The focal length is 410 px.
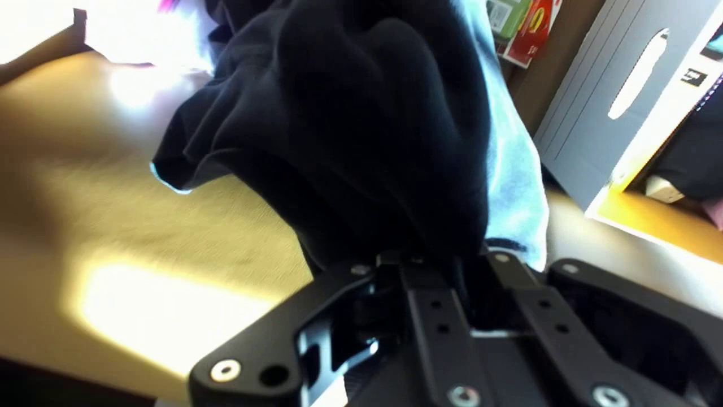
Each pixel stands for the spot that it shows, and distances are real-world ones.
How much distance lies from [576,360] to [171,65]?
525mm

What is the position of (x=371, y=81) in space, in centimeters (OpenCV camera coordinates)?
(0.2, -3.6, 12.0)

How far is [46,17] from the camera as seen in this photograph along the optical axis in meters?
0.452

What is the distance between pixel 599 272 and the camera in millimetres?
119

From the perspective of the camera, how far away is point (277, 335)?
94 mm

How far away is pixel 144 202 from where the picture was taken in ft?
1.198

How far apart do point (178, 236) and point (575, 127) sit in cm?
51.5

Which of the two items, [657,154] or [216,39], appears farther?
[657,154]

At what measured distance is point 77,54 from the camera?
486 mm

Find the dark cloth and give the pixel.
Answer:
(351, 124)

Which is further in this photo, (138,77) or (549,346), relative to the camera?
(138,77)

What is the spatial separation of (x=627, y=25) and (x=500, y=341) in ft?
1.892

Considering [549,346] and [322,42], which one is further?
[322,42]

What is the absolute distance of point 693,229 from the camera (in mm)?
605

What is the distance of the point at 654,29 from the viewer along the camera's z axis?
18.32 inches

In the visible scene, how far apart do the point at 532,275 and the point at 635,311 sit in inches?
1.03

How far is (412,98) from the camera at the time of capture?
0.391 ft

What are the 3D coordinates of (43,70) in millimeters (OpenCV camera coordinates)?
(-345, -144, 447)
